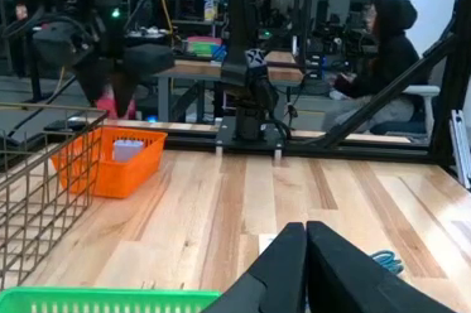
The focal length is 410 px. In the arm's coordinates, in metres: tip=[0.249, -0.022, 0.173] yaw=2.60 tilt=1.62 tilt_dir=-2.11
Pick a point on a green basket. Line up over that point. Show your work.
Green basket: at (23, 302)
Spot straight below the gripper: below the image
Error right in the image ≈ -0.171 m
Error up in the image ≈ 0.136 m
Image right, in the arm's axes = (cos(yaw), sin(yaw)) = (cos(2.60), sin(2.60)) = (-0.857, 0.516)
Image up, in the arm's axes = (-sin(yaw), cos(yaw)) = (-0.516, -0.857)
Move = error right · image right + error up · image up = -0.171 · (-0.857, 0.516) + 0.136 · (-0.516, -0.857) = (0.076, -0.205) m
Target = tip + move = (0.249, -0.022) + (0.076, -0.205) = (0.325, -0.227) m
Length of the move = √(0.076² + (-0.205)²) = 0.219 m
Already lined up (within 0.02 m)? 0.219 ≥ 0.02, so no
